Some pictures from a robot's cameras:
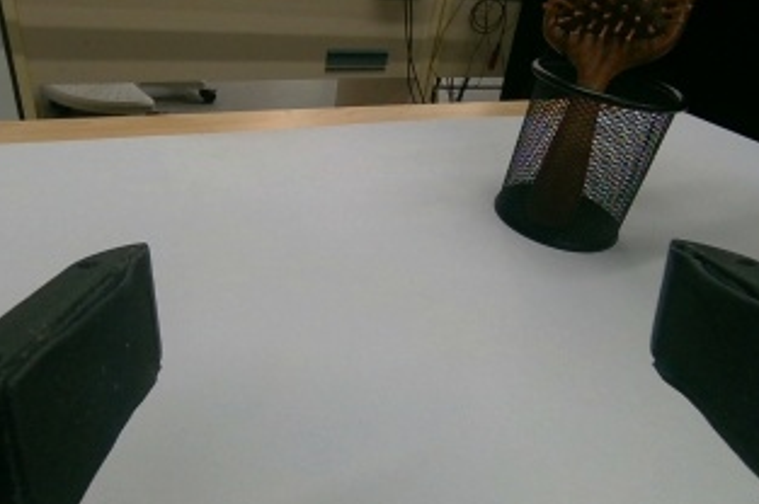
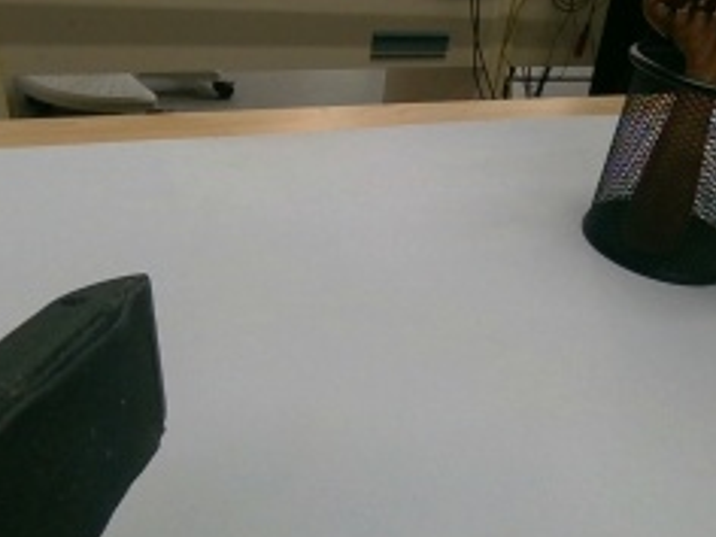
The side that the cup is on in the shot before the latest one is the right.
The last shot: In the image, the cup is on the right.
